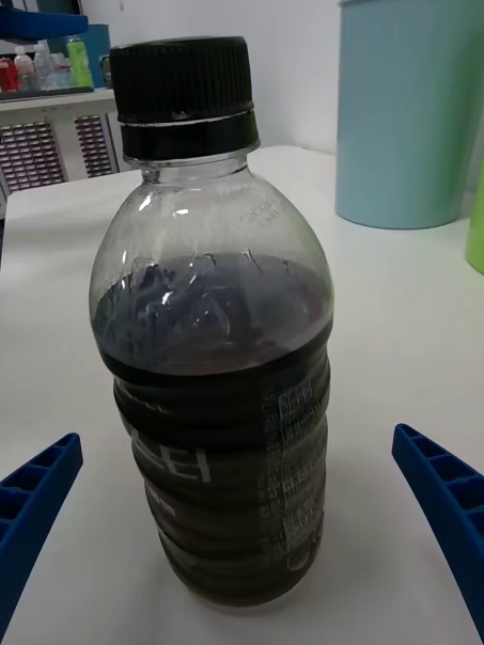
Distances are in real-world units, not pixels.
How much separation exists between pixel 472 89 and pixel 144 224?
444mm

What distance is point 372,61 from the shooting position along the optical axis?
406 millimetres

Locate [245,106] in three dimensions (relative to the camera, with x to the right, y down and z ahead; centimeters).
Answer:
(0.1, -4.9, 9.5)

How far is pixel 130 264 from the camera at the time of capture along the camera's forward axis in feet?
0.321

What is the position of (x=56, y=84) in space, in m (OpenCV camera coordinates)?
(-0.668, -0.855, 1.482)

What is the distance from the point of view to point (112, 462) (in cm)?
22.5

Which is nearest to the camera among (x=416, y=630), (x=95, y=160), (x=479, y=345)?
(x=416, y=630)

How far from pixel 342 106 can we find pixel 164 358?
1.514 ft

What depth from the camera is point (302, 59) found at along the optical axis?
827 millimetres

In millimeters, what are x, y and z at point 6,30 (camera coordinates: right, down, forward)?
(-221, -275, 387)

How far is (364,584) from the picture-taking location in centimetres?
16.5

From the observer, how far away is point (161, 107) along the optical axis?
0.087 meters

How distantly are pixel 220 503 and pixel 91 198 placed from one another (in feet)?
2.235

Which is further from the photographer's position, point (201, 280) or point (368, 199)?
point (368, 199)

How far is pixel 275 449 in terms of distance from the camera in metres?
0.114

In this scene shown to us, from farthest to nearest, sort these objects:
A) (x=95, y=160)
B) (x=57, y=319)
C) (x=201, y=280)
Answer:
(x=95, y=160)
(x=57, y=319)
(x=201, y=280)

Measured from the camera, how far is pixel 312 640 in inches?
5.89

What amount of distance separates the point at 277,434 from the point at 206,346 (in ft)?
0.113

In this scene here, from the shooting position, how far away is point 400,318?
32.6 centimetres

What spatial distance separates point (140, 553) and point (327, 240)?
14.63 inches

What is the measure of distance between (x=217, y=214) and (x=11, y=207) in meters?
0.712

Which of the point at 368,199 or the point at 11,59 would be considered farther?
the point at 11,59

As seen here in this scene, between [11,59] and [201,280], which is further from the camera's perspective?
[11,59]
